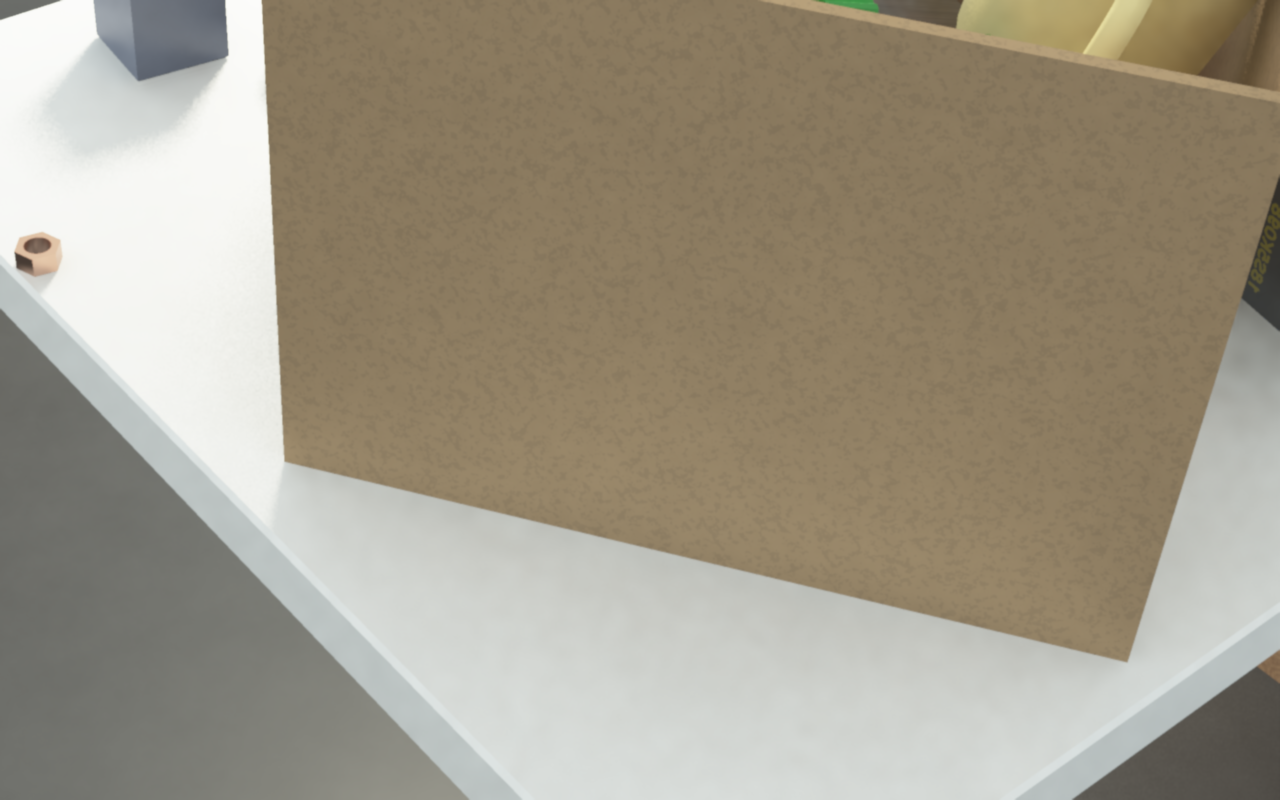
**Question:** distance from camera to the nut @ 38,254?
**Answer:** 33.5 inches.

**Question:** distance from camera to the point at 1074,491?
**Answer:** 27.5 inches.

**Question:** distance from camera to the point at 1113,157?
**Answer:** 24.4 inches.

**Question:** distance from camera to the point at 1177,475?
**Answer:** 26.9 inches.

**Question:** distance from camera to the point at 1138,621?
**Answer:** 28.5 inches.

**Question:** distance from camera to the point at 312,398?
**Answer:** 29.9 inches.

**Question:** What depth would a depth sensor at the camera report for the point at 1005,571?
**Answer:** 28.6 inches.

**Question:** Give the 3D distance separating the point at 462,65 and the nut @ 38,254.
**Answer:** 10.5 inches.

